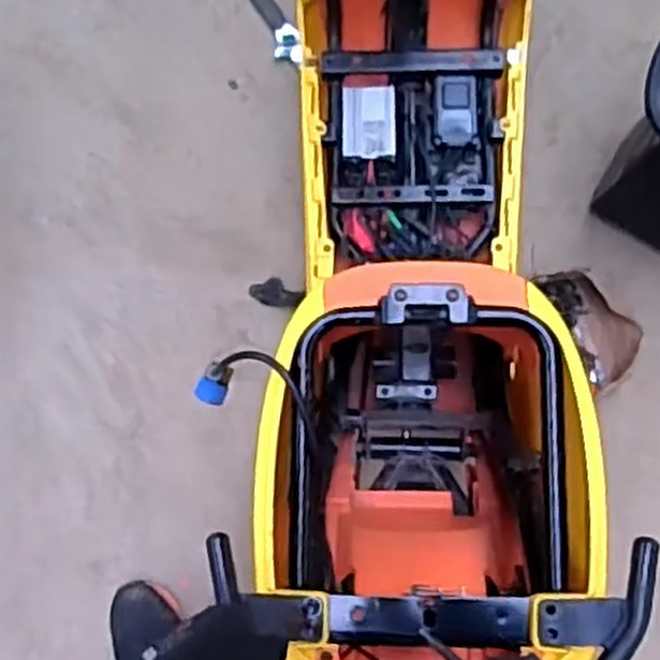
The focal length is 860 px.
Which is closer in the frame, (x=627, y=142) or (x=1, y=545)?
(x=1, y=545)

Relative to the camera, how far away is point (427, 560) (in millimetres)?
835

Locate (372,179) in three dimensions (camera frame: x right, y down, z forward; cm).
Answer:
(5.3, -18.5, 107.3)

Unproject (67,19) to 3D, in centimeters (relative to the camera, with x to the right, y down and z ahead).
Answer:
(-39.5, -46.3, 130.7)

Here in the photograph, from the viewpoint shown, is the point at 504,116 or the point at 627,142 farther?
the point at 627,142

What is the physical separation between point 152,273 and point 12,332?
0.700 feet

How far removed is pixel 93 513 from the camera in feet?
3.887

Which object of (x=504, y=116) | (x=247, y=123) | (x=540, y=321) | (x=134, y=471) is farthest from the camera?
(x=247, y=123)

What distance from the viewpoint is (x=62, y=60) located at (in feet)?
4.242

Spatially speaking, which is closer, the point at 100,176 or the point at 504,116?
the point at 504,116

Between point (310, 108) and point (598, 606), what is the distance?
0.707m

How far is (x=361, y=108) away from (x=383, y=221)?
144 mm

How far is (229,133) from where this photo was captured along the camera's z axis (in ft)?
4.322

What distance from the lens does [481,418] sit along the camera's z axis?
0.975 m

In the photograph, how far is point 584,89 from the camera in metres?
1.405

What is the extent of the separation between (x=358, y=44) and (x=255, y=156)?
24.4cm

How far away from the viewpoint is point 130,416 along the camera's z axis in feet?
3.945

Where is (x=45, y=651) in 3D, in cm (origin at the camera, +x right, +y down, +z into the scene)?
(-39.3, 44.6, 116.0)

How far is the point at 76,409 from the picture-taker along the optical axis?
1202mm

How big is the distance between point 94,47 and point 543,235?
0.741 metres

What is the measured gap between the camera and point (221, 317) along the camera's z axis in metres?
1.221

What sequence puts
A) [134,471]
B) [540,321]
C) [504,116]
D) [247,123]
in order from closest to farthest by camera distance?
[540,321]
[504,116]
[134,471]
[247,123]

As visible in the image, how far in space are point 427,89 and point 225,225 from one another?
14.24 inches
